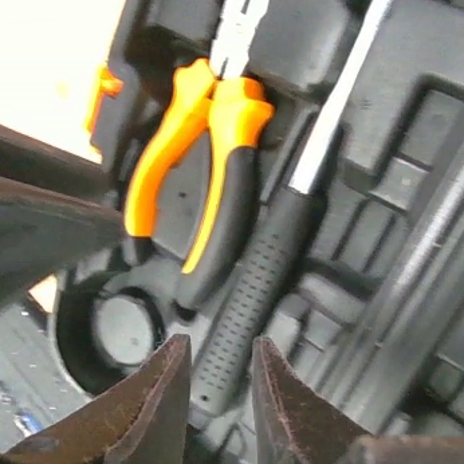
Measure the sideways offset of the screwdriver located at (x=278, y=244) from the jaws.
1.9 centimeters right.
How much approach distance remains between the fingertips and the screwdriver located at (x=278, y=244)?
~5.5 centimeters.
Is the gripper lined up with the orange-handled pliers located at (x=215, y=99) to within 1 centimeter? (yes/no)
No.
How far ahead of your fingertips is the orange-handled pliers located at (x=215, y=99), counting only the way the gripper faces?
~9.5 centimeters.
